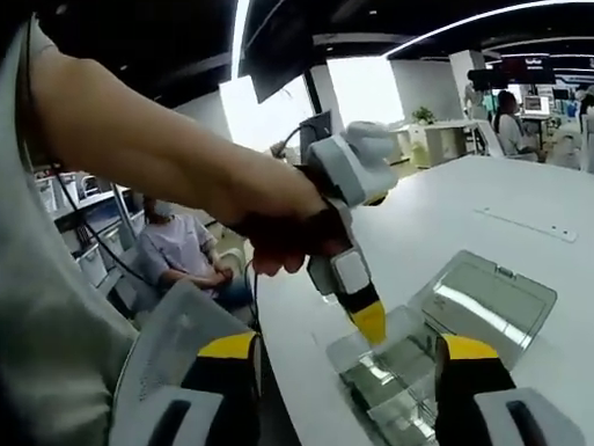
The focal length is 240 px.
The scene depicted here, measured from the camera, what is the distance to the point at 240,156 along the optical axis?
0.562ft

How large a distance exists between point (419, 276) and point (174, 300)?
15.48 inches

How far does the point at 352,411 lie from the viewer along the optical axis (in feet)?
0.681

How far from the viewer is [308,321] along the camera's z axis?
38.1 cm

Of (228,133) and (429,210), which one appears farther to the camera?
(228,133)

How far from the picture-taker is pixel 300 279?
50.9 centimetres

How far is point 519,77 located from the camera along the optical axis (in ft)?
4.534

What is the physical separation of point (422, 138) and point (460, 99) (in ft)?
8.734

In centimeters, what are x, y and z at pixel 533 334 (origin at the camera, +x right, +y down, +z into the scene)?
(23.1, 11.5, 13.8)

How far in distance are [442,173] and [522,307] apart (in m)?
0.860

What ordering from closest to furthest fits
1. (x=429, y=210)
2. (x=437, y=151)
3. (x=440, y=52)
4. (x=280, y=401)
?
(x=280, y=401) → (x=429, y=210) → (x=437, y=151) → (x=440, y=52)

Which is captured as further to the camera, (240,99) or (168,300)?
(240,99)

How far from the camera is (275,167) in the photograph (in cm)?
18.0

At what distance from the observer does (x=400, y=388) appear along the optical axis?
211 millimetres

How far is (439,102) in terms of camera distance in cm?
443.7

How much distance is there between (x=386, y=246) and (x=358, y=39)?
4.529m

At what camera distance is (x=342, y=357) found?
0.865 feet

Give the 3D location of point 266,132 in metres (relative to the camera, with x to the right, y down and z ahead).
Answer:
(-0.561, -1.556, 4.026)

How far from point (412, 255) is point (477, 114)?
13.445 ft

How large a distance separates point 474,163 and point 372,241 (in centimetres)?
77.8

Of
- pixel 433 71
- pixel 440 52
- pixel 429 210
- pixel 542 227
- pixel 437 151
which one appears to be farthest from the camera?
pixel 433 71

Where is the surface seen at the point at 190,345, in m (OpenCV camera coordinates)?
(-0.146, 0.156, 0.269)

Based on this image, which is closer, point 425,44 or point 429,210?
point 429,210
